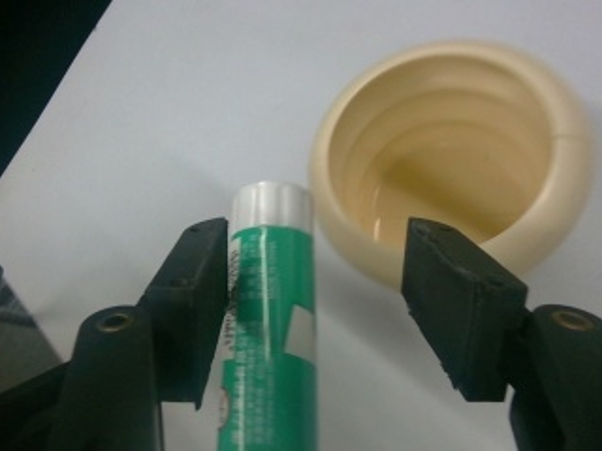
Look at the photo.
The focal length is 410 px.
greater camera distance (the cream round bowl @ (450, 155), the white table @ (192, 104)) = The white table
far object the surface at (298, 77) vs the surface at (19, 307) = The surface at (19, 307)
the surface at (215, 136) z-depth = 0.320 m
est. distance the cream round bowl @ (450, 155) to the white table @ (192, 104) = 0.210 m
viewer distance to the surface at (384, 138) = 0.223 m
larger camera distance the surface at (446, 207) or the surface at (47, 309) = The surface at (47, 309)
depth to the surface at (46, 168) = 0.399 m
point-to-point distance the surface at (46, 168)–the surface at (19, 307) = 0.139 m
